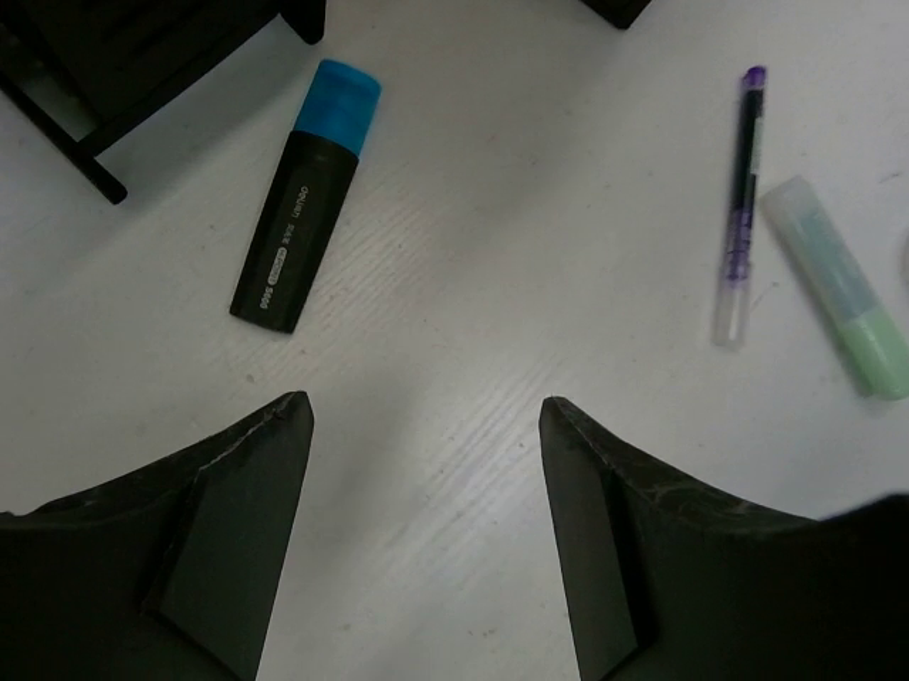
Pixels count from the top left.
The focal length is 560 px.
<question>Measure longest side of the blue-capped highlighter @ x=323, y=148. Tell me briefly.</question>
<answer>Looks like 10.4 cm.</answer>
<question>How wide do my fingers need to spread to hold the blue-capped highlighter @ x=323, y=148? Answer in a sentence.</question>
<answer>I'd estimate 2.6 cm.</answer>
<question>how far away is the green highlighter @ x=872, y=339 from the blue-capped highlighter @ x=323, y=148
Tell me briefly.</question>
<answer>approx 26.5 cm</answer>
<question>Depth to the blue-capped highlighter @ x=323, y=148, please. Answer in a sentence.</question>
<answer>It's about 20.6 cm away.</answer>
